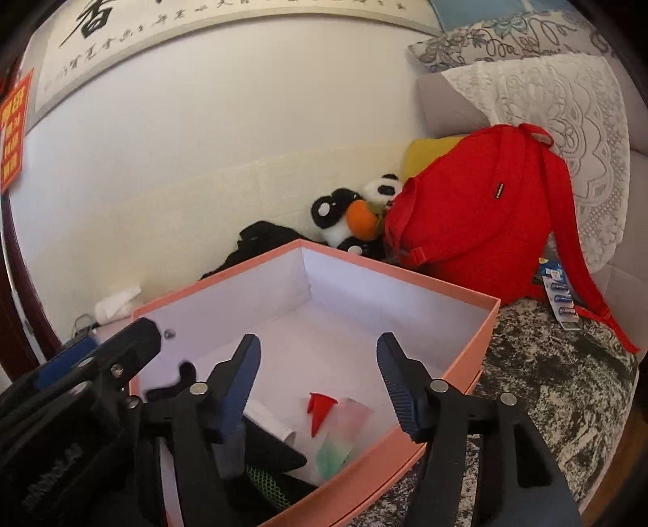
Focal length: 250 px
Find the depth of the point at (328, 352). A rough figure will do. about 35 cm
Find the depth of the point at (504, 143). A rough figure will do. about 36 cm
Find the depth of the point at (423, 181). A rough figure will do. about 43 cm
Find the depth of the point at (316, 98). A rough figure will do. about 59 cm
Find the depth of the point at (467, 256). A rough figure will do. about 35 cm
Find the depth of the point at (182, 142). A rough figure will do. about 54 cm
